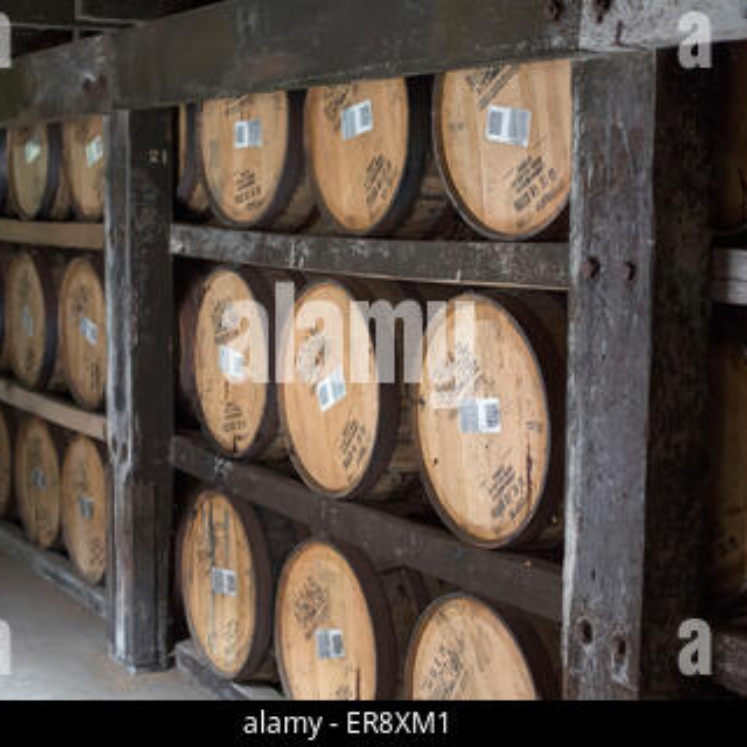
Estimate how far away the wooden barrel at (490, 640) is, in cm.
291.8
